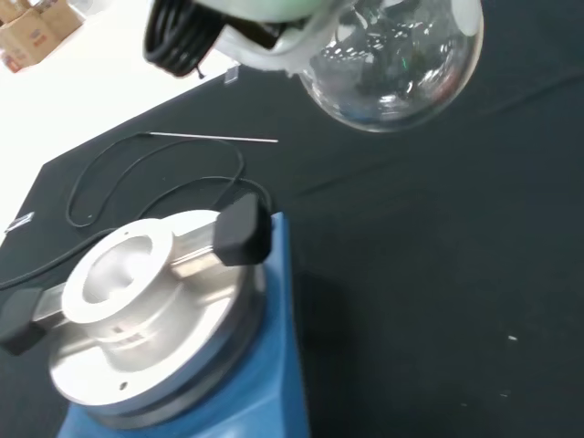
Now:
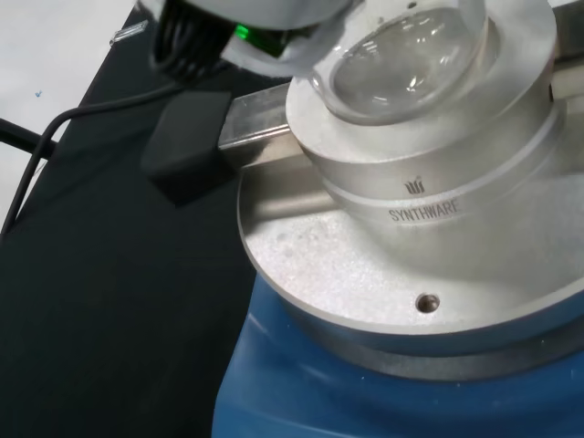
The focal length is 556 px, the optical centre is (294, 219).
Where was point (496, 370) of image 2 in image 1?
[169, 414]
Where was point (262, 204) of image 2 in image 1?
[62, 348]
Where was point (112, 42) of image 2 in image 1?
[7, 231]
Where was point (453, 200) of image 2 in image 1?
[137, 333]
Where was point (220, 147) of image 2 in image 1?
[34, 320]
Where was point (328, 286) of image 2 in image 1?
[86, 386]
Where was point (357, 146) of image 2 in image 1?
[88, 314]
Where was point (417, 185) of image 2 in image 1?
[118, 329]
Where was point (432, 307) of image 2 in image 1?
[128, 387]
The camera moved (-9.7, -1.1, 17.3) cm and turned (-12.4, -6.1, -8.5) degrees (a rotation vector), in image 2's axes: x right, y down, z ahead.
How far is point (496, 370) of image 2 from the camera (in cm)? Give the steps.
Match in image 1: (169, 414)
Lens distortion: small
Without the rotation = (169, 414) rotated by (12.4, 6.1, 8.5) degrees = (217, 270)
Parallax in x = 217 − 496 = -279 px
Pixels from centre = 217 − 294 = -77 px
Depth = (focal length × move right − pixels from centre × move ahead) / parallax = (556 × (-9.7) − (-77) × 17.3) / (-279) = (-5393.2 − (-1332.1)) / (-279) = -4061.1 / (-279) = 14.6 cm
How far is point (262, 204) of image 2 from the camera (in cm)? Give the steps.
Match in image 1: (62, 348)
Lens distortion: small
Without the rotation = (62, 348) rotated by (12.4, 6.1, 8.5) degrees = (126, 194)
Parallax in x = 126 − 262 = -136 px
Pixels from centre = 126 − 294 = -168 px
Depth = (focal length × move right − pixels from centre × move ahead) / parallax = (556 × (-9.7) − (-168) × 17.3) / (-136) = (-5393.2 − (-2906.4)) / (-136) = -2486.8 / (-136) = 18.3 cm
